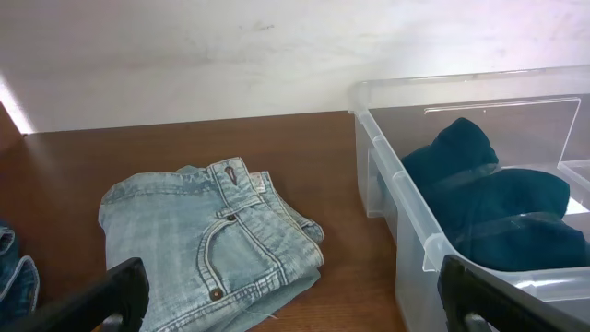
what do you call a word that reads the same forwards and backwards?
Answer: a palindrome
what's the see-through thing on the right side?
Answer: it's a clear plastic bin with an open top.
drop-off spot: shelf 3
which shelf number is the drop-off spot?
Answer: the drop-off spot is shelf 3.
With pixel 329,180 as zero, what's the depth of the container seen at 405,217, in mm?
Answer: -249 millimetres
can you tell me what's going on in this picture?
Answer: a gripper is over a brown wooden surface with a folded piece of light blue denim and a clear plastic bin holding dark teal fabric.
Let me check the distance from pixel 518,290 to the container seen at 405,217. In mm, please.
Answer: 106 millimetres
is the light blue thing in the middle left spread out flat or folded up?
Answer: folded up
